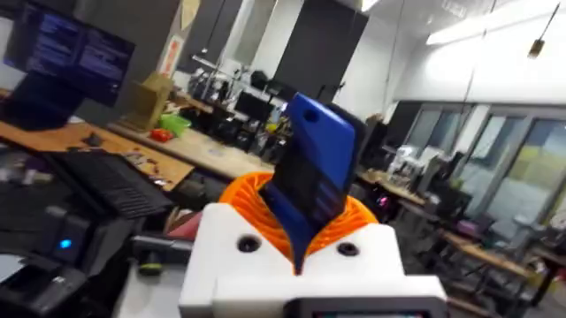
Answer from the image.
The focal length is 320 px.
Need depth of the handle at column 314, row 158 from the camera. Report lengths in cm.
16.7
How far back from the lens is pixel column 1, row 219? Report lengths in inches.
76.5
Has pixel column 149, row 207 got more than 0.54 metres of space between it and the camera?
Yes.
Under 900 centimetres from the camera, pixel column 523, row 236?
Yes.
